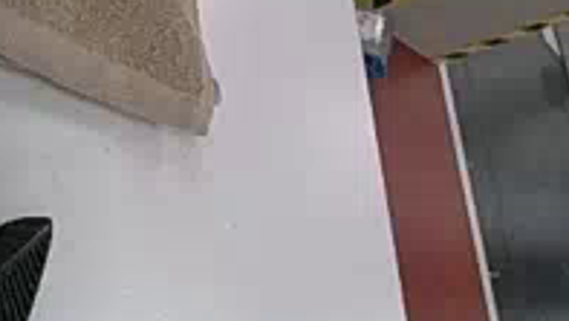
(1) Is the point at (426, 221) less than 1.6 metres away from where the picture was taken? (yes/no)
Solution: No.
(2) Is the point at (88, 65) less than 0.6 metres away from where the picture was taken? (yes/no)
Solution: Yes.
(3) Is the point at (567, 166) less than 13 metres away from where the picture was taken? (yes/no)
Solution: Yes.
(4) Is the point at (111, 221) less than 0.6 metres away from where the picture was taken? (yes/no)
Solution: Yes.
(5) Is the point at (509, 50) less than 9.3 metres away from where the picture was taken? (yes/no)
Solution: Yes.
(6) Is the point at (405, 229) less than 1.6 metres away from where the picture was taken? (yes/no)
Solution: No.
